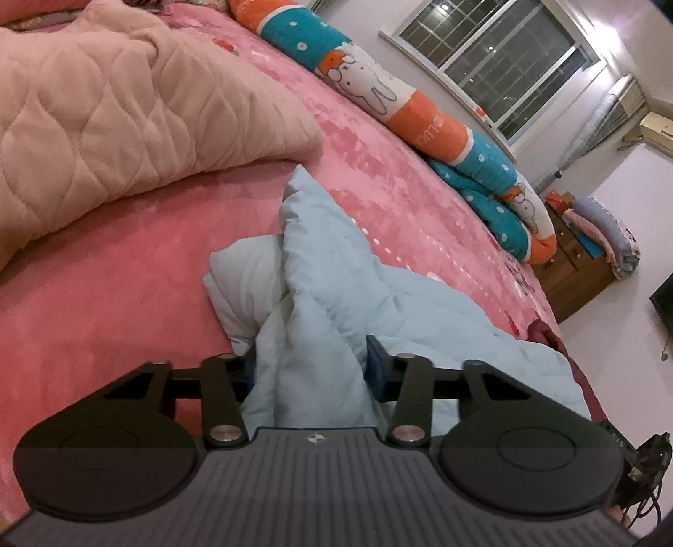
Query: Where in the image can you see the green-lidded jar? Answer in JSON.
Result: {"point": null}
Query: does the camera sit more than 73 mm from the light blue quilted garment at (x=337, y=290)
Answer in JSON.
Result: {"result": true}
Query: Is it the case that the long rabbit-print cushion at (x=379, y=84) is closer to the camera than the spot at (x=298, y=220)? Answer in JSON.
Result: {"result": false}
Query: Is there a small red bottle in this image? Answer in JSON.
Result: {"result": false}
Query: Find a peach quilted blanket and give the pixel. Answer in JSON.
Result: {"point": [118, 114]}
